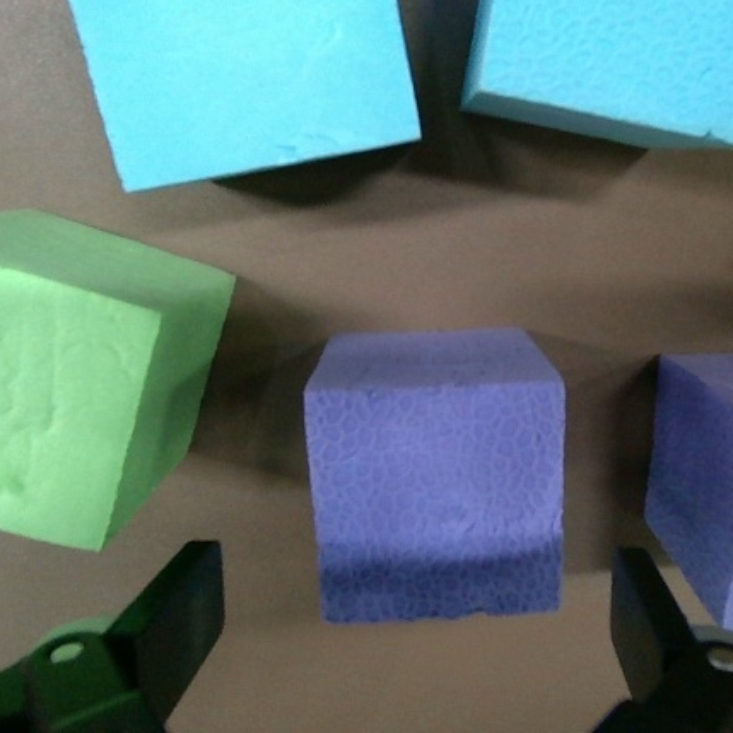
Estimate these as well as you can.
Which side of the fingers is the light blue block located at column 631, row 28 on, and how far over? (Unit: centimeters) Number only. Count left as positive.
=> -4.4
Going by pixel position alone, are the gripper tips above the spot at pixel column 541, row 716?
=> yes
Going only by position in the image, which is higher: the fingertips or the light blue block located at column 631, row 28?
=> the light blue block located at column 631, row 28
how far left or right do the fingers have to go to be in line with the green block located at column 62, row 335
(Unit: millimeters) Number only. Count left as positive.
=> 73
